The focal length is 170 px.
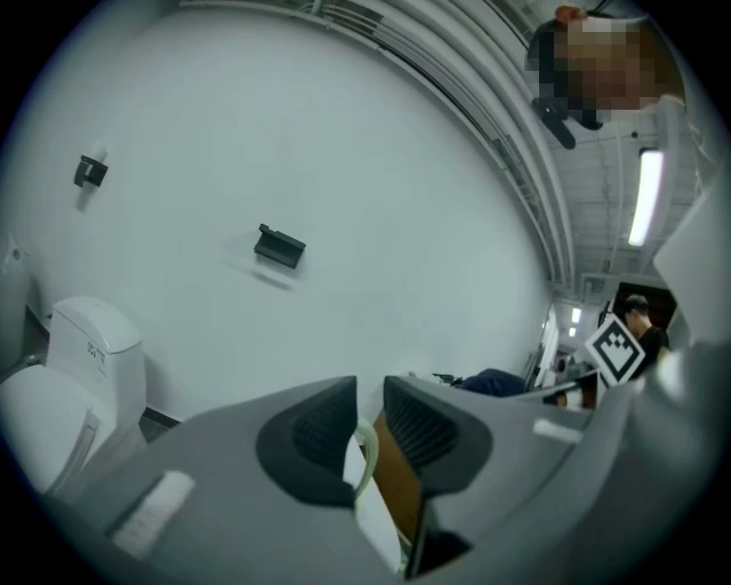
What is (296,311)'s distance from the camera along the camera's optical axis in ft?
2.296

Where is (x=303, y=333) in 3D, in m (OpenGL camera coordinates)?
(-0.294, -0.181, -0.724)

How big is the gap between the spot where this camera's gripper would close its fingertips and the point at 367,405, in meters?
1.030

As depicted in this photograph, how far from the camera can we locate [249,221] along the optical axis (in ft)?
1.872

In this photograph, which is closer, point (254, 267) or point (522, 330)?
point (254, 267)

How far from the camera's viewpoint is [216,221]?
0.513 meters

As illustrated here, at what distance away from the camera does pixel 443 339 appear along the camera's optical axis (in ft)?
3.617

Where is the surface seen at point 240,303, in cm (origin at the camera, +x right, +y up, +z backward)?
(-52.2, -4.5, -59.9)

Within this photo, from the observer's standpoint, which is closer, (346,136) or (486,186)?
(346,136)

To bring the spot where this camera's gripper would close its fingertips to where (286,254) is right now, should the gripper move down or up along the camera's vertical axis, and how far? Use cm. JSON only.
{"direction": "up", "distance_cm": 20.3}

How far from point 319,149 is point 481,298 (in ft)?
4.820

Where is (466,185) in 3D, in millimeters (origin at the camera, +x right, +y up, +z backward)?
(709, 783, -1046)

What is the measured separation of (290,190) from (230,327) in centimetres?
62.1

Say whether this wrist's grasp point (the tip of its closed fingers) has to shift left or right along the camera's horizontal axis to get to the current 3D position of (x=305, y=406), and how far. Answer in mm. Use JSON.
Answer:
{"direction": "left", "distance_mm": 37}

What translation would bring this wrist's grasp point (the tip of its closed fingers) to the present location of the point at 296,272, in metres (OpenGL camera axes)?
(-0.312, 0.136, -0.569)

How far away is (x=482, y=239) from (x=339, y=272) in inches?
45.10

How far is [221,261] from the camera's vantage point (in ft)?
1.792

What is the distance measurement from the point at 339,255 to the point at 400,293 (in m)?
0.374

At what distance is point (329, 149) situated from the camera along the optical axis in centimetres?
64.3

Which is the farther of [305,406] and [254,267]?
[254,267]

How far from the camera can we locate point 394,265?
863 millimetres

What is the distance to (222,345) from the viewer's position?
57.9 cm

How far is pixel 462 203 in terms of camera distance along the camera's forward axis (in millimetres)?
1032

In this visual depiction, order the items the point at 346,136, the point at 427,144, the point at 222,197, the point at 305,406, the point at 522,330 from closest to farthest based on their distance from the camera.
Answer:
the point at 305,406, the point at 222,197, the point at 346,136, the point at 427,144, the point at 522,330

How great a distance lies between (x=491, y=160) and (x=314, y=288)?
6.318 ft

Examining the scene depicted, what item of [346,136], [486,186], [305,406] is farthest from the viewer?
[486,186]

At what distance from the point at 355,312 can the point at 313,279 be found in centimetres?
25.1
